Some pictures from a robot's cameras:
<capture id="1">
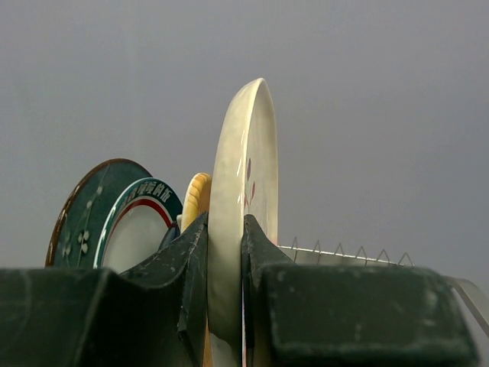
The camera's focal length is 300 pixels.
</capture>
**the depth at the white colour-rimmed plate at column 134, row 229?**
27.5 cm

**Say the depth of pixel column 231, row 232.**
11.8 cm

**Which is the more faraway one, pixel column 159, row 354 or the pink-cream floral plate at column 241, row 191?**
the pink-cream floral plate at column 241, row 191

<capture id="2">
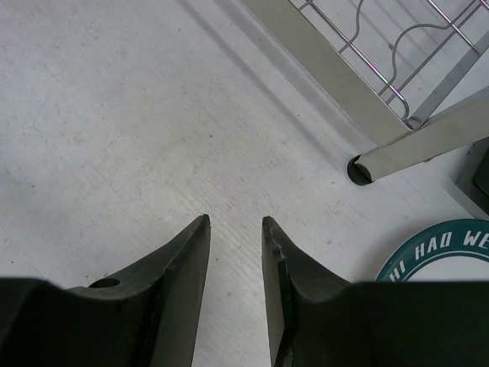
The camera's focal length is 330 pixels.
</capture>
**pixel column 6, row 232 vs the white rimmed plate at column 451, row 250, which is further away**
the white rimmed plate at column 451, row 250

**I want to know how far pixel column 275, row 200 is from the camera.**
23.5 cm

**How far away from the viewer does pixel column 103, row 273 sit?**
20.3 cm

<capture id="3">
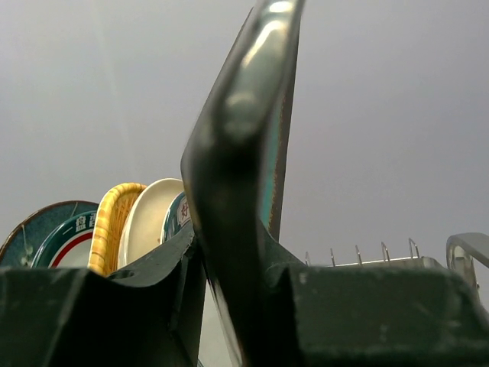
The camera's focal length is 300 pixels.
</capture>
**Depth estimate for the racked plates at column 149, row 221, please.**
22.1 cm

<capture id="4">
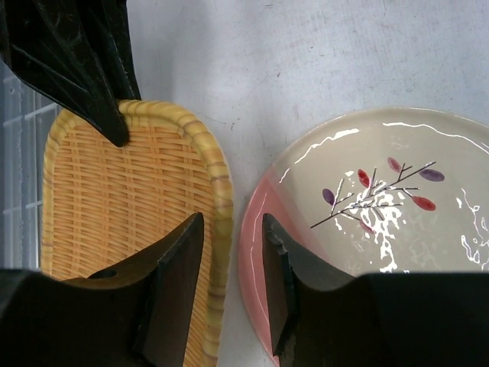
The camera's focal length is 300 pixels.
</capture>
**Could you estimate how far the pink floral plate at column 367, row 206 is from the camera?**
20.7 cm

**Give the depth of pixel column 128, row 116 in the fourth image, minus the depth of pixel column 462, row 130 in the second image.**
2.7 cm

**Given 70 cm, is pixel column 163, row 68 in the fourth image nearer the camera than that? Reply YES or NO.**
YES

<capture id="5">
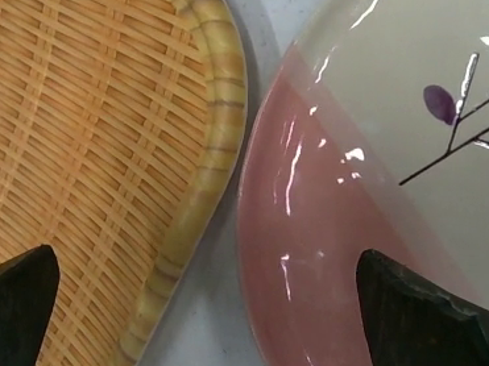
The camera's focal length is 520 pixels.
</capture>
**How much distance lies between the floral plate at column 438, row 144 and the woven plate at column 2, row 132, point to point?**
17.6 cm

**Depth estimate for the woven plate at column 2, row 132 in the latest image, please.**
22.2 cm

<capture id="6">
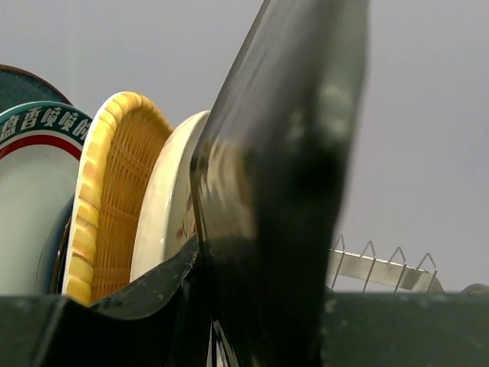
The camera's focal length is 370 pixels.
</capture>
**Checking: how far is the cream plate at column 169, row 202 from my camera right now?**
15.0 cm

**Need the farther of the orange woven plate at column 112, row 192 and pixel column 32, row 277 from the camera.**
pixel column 32, row 277

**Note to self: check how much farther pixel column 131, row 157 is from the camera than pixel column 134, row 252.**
4.3 cm

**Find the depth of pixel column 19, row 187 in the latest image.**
21.6 cm

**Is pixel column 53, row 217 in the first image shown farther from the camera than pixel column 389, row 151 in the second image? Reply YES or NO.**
YES

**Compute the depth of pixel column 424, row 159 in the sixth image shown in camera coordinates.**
44.4 cm

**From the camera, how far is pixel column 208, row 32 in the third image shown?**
49.0 cm

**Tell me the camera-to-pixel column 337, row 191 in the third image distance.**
47.1 cm

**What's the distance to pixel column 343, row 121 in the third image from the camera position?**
45.9 cm

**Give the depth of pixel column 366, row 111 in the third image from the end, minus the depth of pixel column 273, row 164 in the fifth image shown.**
4.5 cm

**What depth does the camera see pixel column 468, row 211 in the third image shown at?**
43.2 cm

